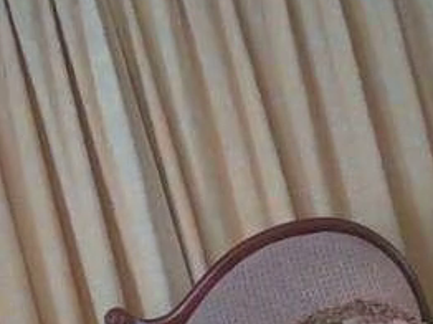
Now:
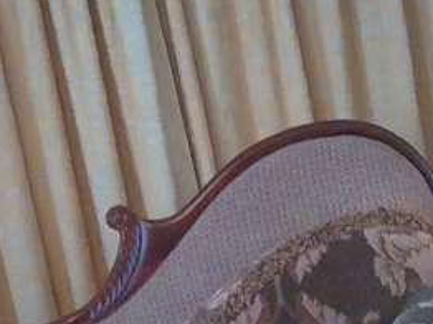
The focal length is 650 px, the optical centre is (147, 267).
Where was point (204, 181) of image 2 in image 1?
[196, 279]
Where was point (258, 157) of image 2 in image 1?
[245, 255]
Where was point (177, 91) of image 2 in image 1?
[166, 195]
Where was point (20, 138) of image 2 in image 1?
[21, 245]
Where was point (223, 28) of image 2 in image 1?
[205, 136]
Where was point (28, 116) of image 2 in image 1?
[28, 225]
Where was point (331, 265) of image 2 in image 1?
out of view
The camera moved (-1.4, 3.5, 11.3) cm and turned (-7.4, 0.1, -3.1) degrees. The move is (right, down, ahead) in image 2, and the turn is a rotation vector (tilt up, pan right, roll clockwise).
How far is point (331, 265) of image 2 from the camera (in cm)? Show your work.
In image 1: out of view, so can't triangulate
Depth by eye ~ 134.5 cm
